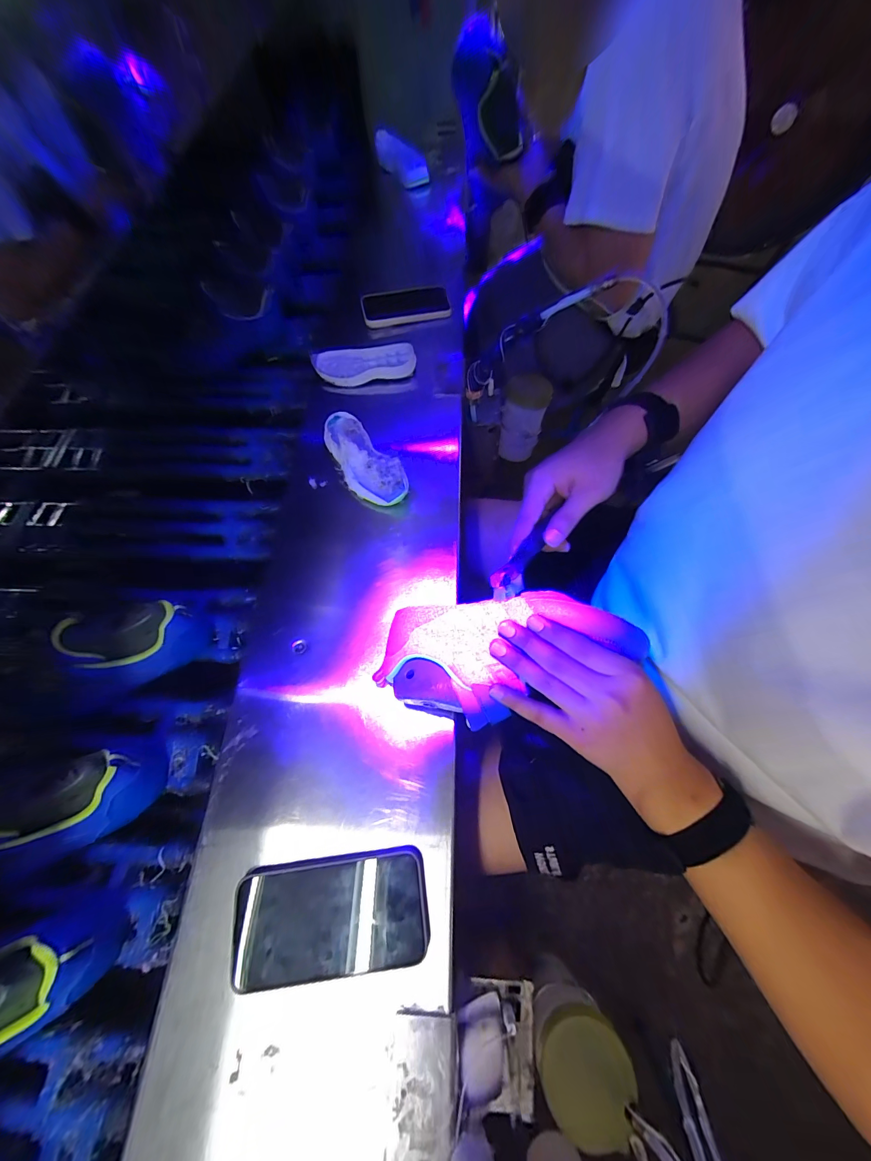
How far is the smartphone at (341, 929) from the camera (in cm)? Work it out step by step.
Edges: (233, 934), (427, 906)
True size across the view ≈ 16.8 cm
Apparent size = √((427 - 233)² + (934 - 906)²) = 196 px
Focal length ≈ 370 px
Distance from the camera = focal length · true size / apparent size = 370 · 16.8 / 196 = 31.7 cm
